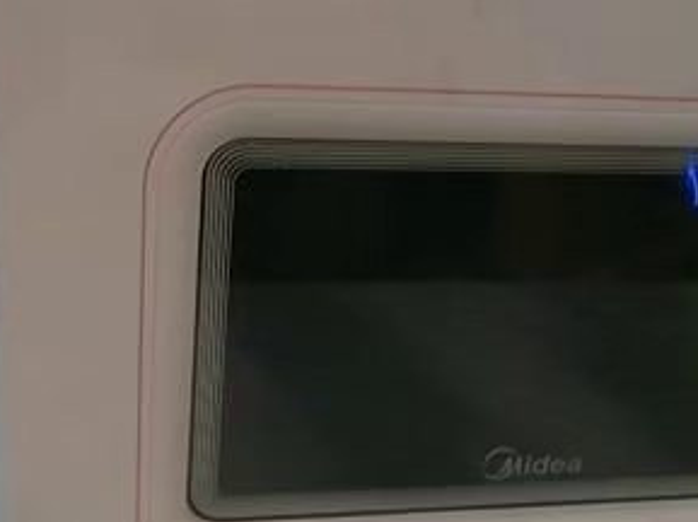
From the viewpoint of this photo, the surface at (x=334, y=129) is 0.249 m away.
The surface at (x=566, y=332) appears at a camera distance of 0.304 m.
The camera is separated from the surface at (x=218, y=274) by 0.262 m.
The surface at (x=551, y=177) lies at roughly 0.278 m from the camera.
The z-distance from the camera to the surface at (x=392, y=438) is 0.305 m.
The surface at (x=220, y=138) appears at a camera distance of 0.242 m.
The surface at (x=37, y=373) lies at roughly 0.256 m from the camera.
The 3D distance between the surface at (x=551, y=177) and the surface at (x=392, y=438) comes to 0.095 m.
